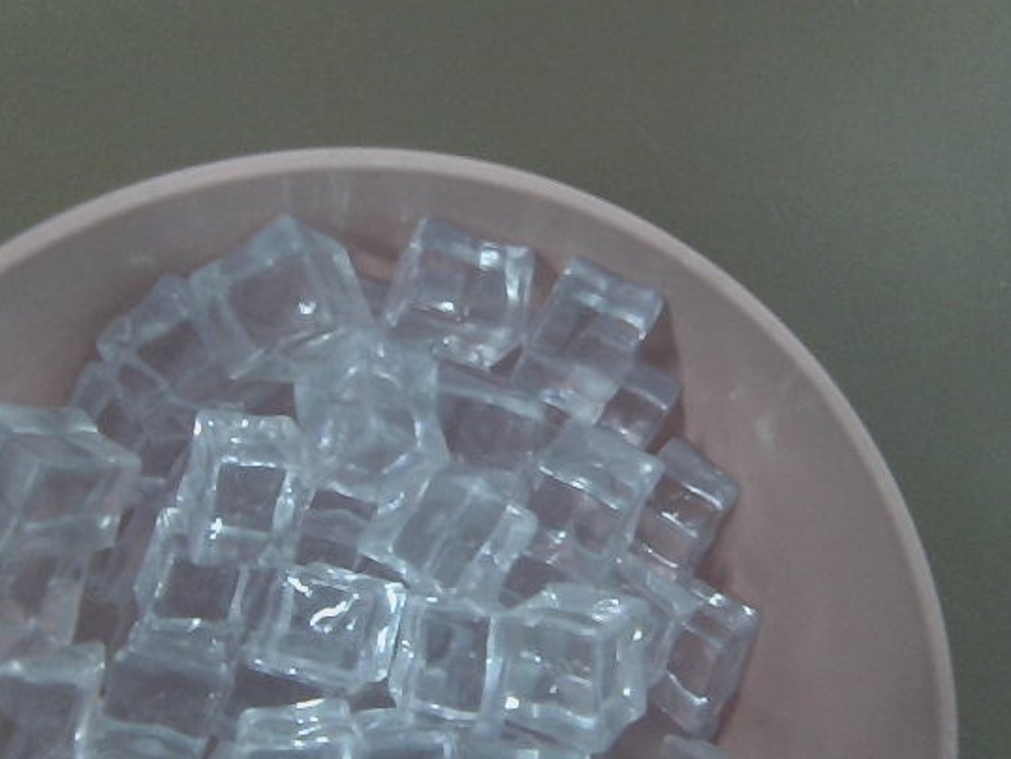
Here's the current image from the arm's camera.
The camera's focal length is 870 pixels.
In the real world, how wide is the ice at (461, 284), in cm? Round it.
3 cm

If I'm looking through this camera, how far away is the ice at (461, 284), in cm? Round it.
17 cm

